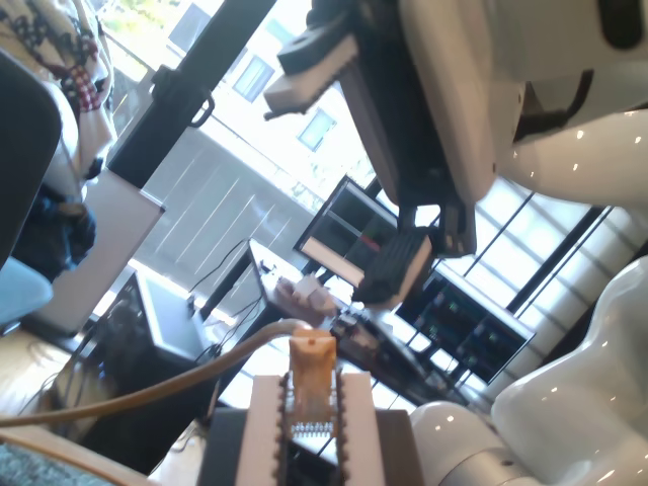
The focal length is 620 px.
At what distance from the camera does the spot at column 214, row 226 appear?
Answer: 2.998 meters
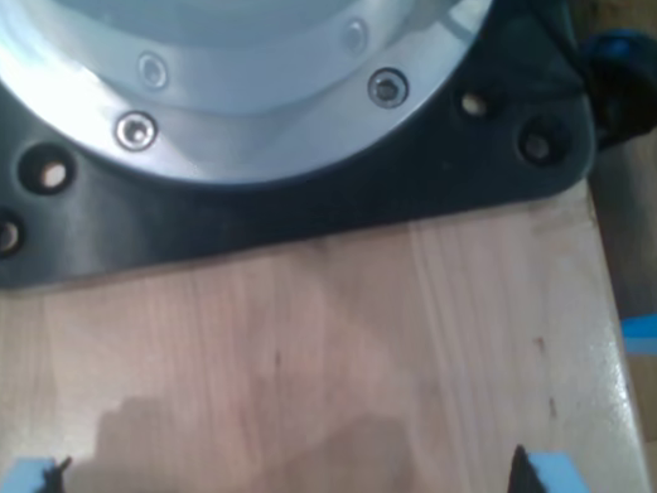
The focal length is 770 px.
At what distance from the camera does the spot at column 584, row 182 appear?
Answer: 0.179 meters
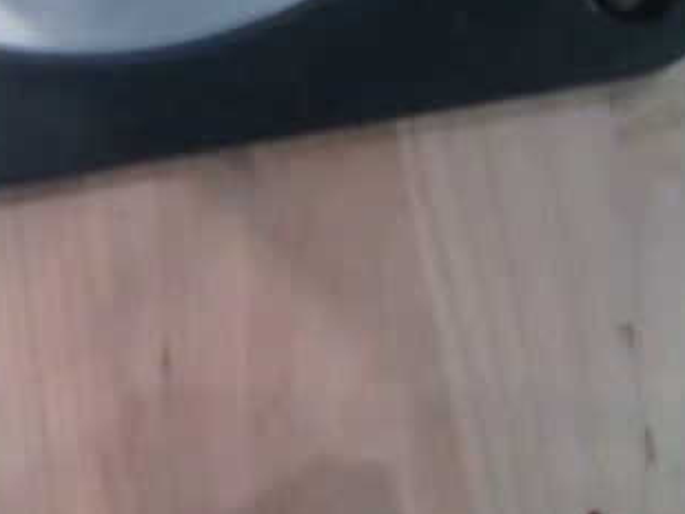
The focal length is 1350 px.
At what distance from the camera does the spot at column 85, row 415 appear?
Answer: 0.170 meters
